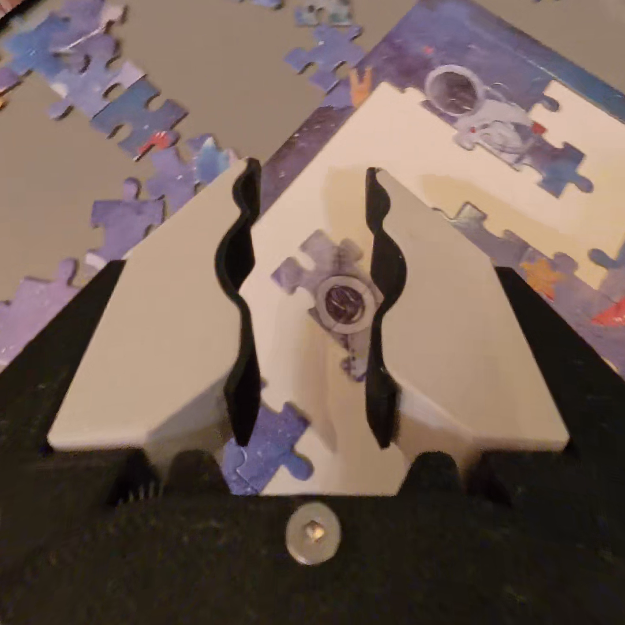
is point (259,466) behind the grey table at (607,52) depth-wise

no

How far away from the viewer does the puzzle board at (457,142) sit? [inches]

around 7.9 inches

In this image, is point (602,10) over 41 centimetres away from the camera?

no

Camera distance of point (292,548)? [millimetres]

around 56 millimetres

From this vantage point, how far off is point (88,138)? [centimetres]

around 18.7 centimetres

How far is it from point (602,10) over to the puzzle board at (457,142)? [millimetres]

around 122 millimetres

